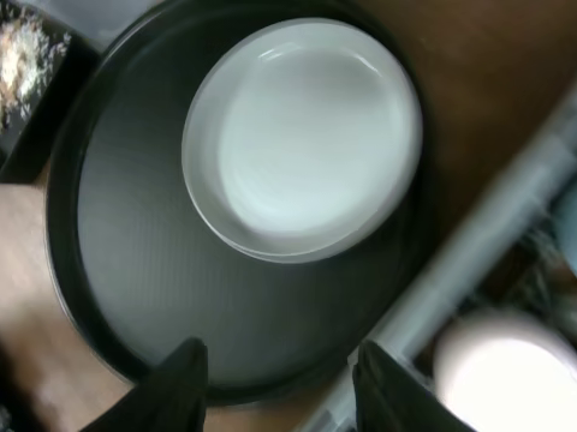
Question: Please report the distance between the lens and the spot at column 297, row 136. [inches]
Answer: Roughly 12.5 inches.

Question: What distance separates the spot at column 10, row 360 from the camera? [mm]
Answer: Roughly 398 millimetres.

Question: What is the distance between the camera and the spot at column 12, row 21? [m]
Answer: Roughly 0.466 metres.

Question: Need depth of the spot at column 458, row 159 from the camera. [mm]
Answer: Roughly 276 millimetres.

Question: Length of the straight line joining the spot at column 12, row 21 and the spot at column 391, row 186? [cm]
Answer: Roughly 50.4 centimetres.

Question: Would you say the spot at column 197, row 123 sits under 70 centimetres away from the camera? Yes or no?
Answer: Yes.

